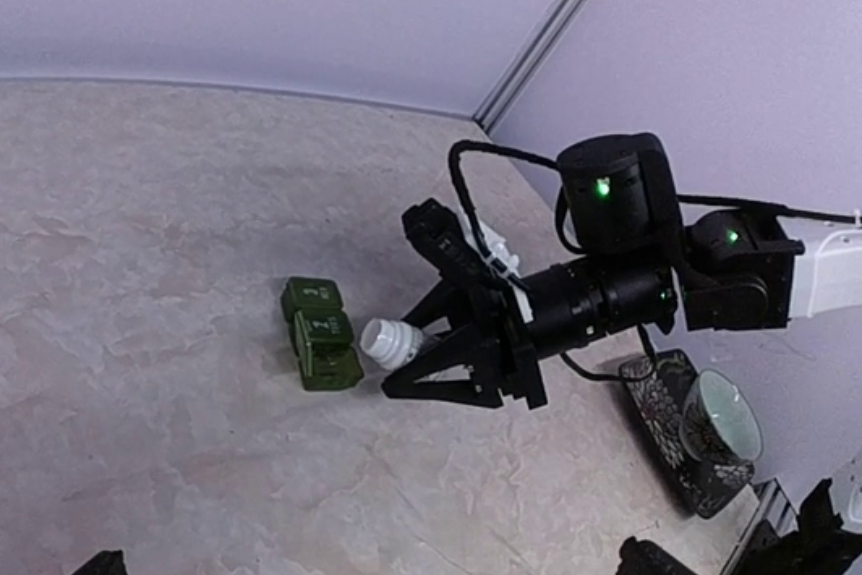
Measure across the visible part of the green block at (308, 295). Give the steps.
Physical size ≈ 4.4 cm
Edge pixels: (281, 302), (336, 288)
Size in the image = √((336 - 281)² + (302 - 288)²) = 57 px
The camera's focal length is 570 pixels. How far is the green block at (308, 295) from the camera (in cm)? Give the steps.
Depth = focal length · physical size / size in the image = 570 · 4.4 / 57 = 44.0 cm
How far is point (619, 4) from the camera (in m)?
0.73
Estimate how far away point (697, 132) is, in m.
0.68
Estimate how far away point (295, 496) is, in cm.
33.6
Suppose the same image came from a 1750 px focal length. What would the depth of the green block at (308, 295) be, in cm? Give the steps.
Depth = focal length · physical size / size in the image = 1750 · 4.4 / 57 = 135.1 cm
